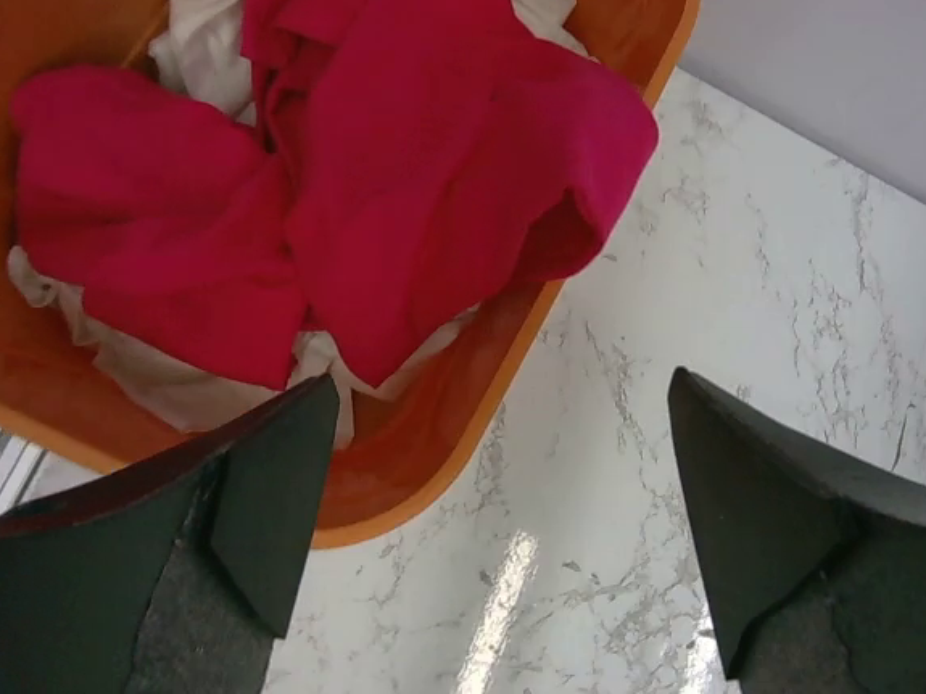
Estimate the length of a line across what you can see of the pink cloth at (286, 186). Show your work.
Actual span ≈ 29.4 cm
Edges: (93, 315), (524, 29)
Apparent span = sqrt((524 - 93)^2 + (315 - 29)^2) = 517 px
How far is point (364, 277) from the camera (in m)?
0.315
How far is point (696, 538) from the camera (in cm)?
12.9
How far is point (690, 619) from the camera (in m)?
0.468
